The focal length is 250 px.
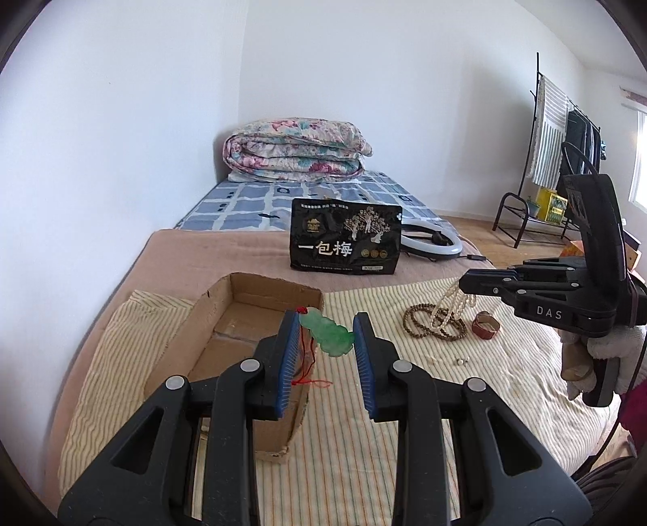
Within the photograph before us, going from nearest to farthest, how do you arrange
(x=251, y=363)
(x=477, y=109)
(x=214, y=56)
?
(x=251, y=363), (x=214, y=56), (x=477, y=109)

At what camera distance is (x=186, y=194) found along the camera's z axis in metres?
0.794

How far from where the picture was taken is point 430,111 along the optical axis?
1.491m

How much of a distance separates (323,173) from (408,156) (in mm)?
836

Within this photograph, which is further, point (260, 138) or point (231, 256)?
point (260, 138)

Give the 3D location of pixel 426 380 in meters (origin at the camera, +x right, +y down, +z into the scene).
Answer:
(0.032, 0.039, 0.067)

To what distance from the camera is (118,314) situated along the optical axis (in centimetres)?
32.9

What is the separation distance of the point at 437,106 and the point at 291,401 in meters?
1.966

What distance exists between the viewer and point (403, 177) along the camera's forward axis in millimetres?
1755

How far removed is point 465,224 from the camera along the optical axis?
6.051 ft

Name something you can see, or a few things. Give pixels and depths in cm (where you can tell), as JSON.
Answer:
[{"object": "white pearl strand", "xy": [452, 305]}, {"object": "green carved jade pendant", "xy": [327, 332], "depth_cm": 11.8}, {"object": "brown wooden bead necklace", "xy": [435, 323]}]

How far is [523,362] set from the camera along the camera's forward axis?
1.042 ft

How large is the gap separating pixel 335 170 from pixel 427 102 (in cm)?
99.6

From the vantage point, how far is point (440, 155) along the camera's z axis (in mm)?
1678

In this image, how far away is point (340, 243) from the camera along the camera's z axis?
52.0cm

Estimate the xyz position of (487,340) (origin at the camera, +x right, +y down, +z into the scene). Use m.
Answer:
(0.305, 0.159, 0.374)

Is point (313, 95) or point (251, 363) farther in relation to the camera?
point (313, 95)

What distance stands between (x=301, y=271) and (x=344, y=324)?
0.172 meters
